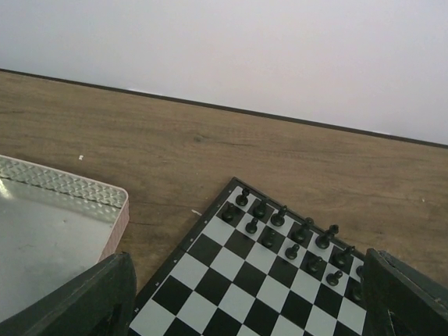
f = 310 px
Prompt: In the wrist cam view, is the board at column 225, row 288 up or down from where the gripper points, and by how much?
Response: down by 20.5 centimeters

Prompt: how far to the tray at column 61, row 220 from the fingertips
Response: 34.5 centimeters

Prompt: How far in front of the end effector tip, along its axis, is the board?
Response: 17.9 centimeters

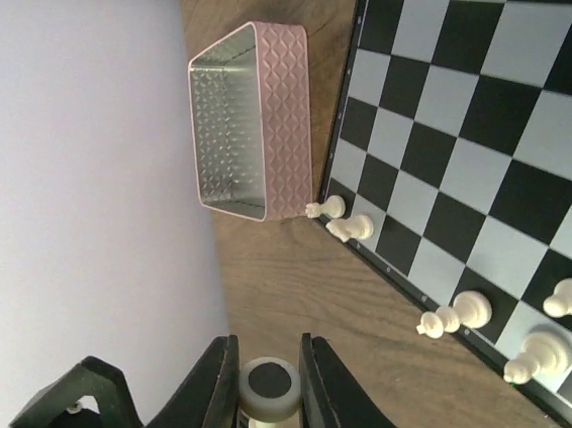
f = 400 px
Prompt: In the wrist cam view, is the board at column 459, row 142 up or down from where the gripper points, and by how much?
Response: up by 1.9 centimeters

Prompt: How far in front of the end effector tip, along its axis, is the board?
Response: 13.9 centimeters

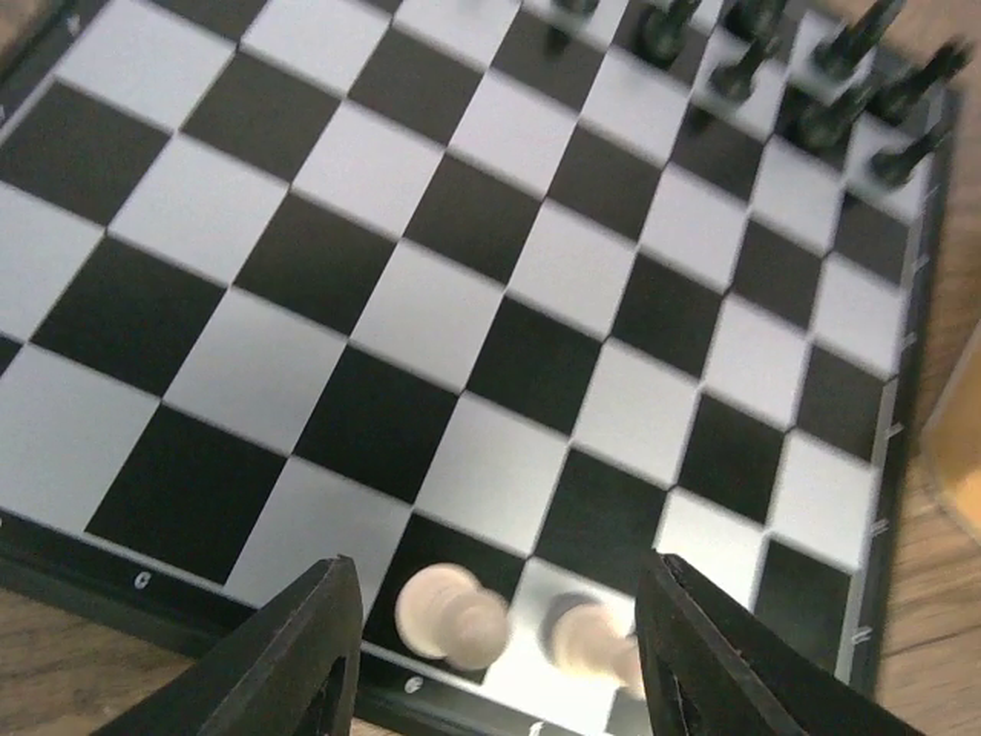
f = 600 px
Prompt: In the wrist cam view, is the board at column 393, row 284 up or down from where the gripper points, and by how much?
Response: up by 2.6 centimeters

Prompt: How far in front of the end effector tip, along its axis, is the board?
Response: 8.1 centimeters

